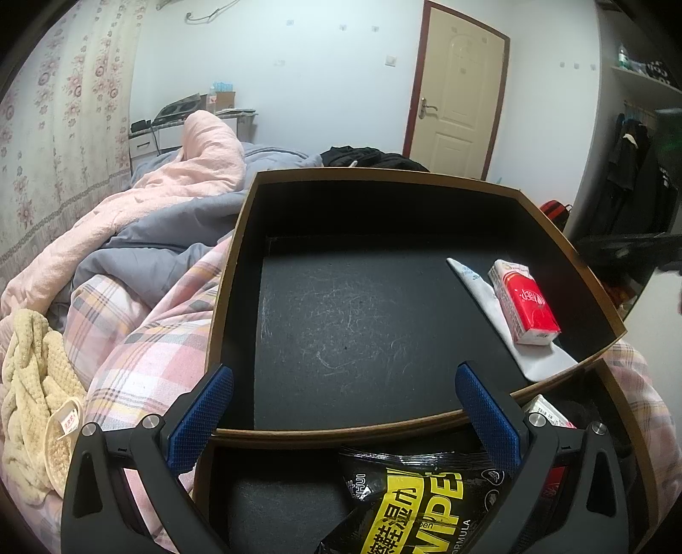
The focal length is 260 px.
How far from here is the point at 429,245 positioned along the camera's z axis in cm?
31.0

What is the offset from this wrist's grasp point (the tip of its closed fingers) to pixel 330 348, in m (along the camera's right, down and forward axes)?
(-0.010, 0.010, 0.077)

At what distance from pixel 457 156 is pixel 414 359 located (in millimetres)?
2272

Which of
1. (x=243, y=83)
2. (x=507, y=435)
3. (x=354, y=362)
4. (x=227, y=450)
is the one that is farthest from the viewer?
(x=243, y=83)

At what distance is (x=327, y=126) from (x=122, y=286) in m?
1.867

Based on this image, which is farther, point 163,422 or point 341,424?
point 341,424

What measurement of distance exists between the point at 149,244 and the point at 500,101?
262.5 centimetres

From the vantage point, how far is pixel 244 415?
0.153m

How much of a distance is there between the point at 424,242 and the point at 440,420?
0.235m

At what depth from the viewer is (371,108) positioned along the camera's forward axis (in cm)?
160.7

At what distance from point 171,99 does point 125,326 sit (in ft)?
6.453

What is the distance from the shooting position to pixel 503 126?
1.655m

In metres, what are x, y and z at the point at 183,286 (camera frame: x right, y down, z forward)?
(-0.181, -0.007, 0.262)

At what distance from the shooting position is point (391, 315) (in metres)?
0.235

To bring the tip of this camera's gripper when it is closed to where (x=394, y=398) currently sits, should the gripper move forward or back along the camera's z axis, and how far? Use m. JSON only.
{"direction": "forward", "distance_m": 0.050}

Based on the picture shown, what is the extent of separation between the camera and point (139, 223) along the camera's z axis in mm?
272

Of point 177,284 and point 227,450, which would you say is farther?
point 177,284

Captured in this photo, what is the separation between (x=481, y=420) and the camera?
0.081m

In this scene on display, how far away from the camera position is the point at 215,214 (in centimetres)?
34.0

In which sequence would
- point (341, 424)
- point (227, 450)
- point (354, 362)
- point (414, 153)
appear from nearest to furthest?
point (227, 450) → point (341, 424) → point (354, 362) → point (414, 153)

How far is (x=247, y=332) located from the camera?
0.188m

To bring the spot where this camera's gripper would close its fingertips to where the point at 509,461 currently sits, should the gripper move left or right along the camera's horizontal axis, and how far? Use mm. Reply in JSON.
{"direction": "right", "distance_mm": 50}

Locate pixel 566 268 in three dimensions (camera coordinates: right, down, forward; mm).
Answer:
(239, -26, 208)

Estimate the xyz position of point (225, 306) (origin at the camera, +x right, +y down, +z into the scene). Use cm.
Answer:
(-7.3, 0.9, 15.2)

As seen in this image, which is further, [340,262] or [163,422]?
[340,262]

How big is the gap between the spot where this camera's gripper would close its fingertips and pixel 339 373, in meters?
0.068

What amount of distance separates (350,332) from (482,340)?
0.408 feet
